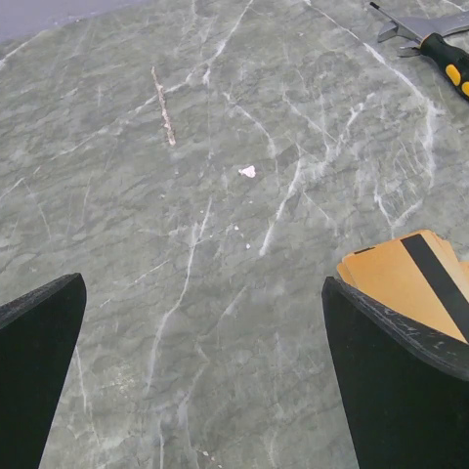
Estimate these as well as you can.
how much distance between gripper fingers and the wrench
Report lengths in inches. ~14.3 inches
